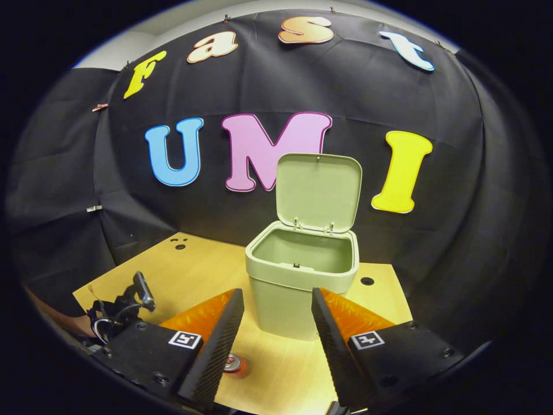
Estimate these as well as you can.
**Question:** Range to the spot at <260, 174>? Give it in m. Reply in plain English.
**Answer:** The z-distance from the camera to the spot at <260, 174> is 0.607 meters.

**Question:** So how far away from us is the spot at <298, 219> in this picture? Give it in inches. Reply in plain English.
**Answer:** Relative to the camera, the spot at <298, 219> sits at a depth of 18.1 inches.

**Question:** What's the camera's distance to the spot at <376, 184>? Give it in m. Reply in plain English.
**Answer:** Measured from the camera, the spot at <376, 184> is 0.521 meters away.

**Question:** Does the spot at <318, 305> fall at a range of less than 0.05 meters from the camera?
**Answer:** no

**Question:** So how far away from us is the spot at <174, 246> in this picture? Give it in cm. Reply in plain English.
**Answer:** Measured from the camera, the spot at <174, 246> is 77.5 centimeters away.

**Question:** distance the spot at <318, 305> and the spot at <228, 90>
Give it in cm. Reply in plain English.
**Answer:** The segment joining the spot at <318, 305> and the spot at <228, 90> has a length of 69.8 centimeters.

